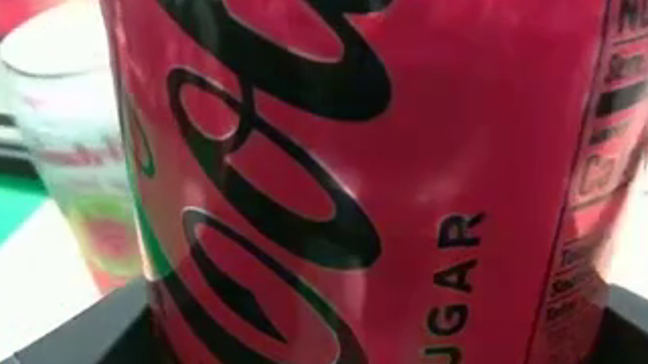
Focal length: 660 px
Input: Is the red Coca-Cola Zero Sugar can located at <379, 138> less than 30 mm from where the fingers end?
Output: No.
